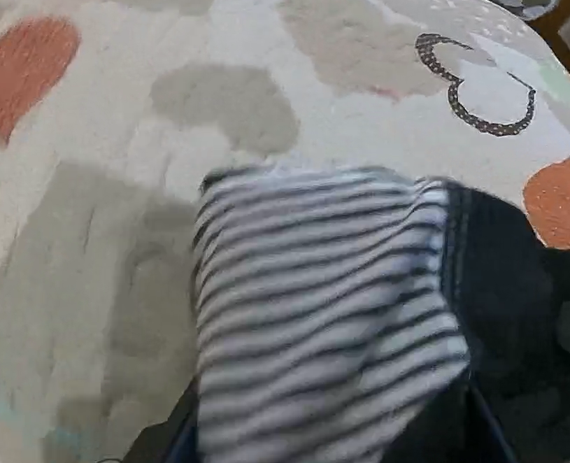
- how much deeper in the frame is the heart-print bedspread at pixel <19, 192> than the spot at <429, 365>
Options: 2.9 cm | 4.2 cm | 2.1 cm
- 4.2 cm
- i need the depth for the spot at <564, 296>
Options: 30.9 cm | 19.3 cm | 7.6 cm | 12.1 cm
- 12.1 cm
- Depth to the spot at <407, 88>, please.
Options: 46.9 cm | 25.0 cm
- 25.0 cm
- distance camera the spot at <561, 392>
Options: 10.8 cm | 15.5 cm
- 10.8 cm
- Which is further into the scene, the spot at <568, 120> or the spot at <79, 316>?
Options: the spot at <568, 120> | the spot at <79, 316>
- the spot at <568, 120>
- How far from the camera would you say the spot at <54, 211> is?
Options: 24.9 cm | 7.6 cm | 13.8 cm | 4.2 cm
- 13.8 cm
